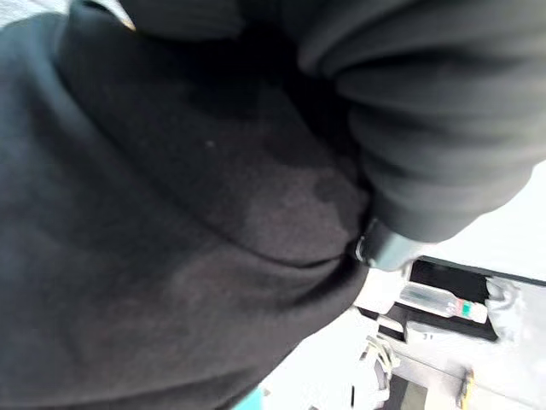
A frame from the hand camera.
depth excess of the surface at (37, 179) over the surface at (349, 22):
0.022 metres
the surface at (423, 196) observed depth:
0.063 metres
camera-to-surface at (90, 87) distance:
0.070 metres
